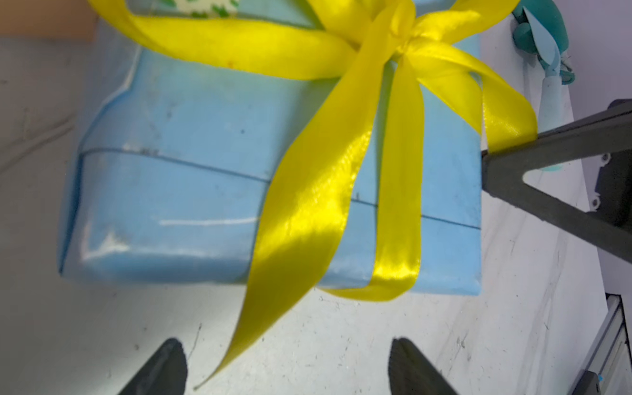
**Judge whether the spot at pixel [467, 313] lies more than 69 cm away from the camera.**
No.

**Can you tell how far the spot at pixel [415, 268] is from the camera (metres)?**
The estimated depth of the spot at pixel [415, 268] from the camera is 0.103 m.

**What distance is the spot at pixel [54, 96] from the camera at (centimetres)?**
The spot at pixel [54, 96] appears at a camera distance of 10.6 cm.

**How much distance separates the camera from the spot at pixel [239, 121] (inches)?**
In this image, the depth of the spot at pixel [239, 121] is roughly 3.0 in.

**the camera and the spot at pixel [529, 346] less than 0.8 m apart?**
Yes.

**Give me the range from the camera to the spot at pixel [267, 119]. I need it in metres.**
Looking through the camera, the spot at pixel [267, 119] is about 0.081 m away.

